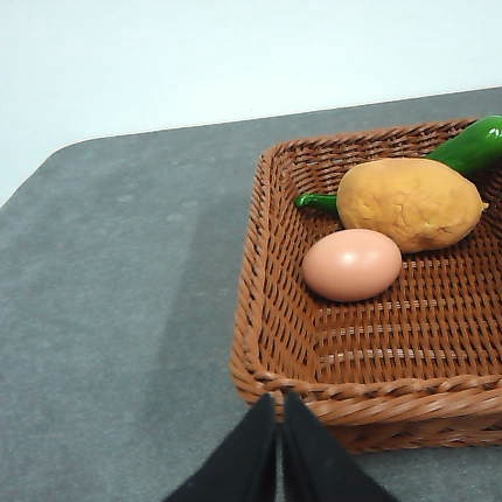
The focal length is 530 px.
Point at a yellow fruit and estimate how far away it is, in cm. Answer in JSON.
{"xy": [415, 201], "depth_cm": 32.3}
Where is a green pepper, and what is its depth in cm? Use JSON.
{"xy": [485, 140], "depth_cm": 36.3}
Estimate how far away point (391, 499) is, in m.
0.079
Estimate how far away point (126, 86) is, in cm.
67.3
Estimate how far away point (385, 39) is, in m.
0.658
